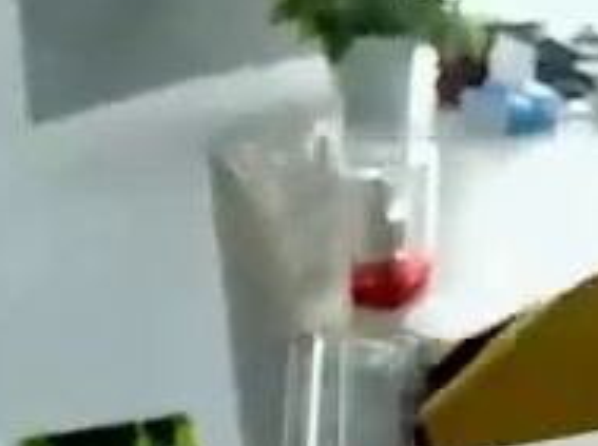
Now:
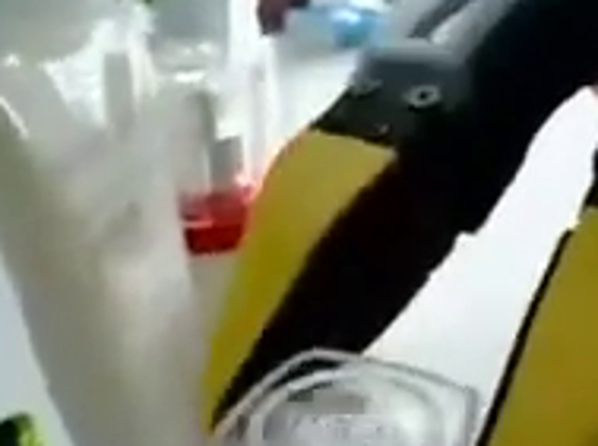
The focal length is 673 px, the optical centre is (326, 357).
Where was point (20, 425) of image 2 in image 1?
[178, 424]
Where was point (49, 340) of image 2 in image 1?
[244, 350]
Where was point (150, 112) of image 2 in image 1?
[339, 197]
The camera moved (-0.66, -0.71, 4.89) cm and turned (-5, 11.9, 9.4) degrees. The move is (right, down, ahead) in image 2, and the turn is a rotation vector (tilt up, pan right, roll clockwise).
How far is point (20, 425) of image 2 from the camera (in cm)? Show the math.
Match in image 1: (178, 424)
Lens distortion: too large to triangulate
Depth by eye ≈ 28.5 cm
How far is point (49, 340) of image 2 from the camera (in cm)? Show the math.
Match in image 1: (244, 350)
Lens distortion: too large to triangulate
Depth by eye ≈ 11.8 cm
